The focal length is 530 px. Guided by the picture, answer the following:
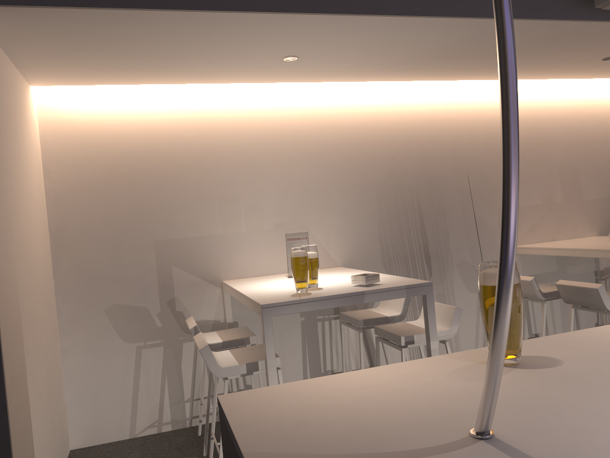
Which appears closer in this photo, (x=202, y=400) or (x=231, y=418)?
(x=231, y=418)

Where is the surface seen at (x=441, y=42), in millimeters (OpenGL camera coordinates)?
(911, 1242, -3520)

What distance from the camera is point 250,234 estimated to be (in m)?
4.24

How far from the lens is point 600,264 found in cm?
517

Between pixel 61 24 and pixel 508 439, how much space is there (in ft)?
9.05

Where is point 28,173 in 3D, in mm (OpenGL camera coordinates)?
(-1733, 348, -3316)

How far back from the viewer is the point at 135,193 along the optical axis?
157 inches

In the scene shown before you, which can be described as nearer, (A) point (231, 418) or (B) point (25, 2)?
(A) point (231, 418)

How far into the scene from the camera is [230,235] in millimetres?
4193

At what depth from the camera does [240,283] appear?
3.87m

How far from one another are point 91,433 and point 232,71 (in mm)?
2818

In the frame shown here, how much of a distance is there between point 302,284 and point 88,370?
6.38ft

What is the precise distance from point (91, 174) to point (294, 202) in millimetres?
1563

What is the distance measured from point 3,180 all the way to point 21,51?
0.81 meters

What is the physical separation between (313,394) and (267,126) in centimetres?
332

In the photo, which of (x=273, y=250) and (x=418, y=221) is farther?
(x=418, y=221)

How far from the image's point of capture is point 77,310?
3.86 meters

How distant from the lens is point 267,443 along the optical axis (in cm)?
96

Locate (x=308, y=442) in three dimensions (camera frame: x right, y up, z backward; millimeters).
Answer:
(6, -383, -952)

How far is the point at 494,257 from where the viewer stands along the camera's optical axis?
16.0 feet

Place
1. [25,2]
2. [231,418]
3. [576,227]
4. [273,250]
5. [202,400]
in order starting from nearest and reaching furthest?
[231,418] < [25,2] < [202,400] < [273,250] < [576,227]

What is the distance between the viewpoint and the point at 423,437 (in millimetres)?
926

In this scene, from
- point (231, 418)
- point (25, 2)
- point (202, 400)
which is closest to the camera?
point (231, 418)
